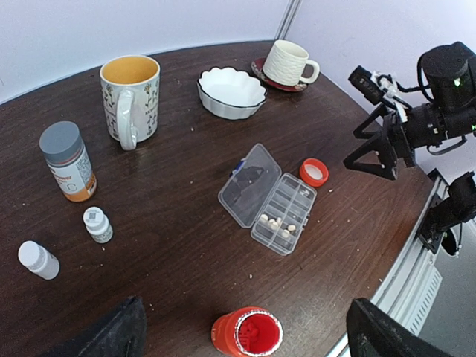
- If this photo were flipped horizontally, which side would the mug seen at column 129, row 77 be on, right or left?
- right
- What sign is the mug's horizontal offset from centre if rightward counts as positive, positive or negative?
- negative
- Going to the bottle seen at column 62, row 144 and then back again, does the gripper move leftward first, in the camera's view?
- yes
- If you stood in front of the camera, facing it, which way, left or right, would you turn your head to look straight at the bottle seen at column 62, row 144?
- right
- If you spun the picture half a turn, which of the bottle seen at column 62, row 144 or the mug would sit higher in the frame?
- the bottle
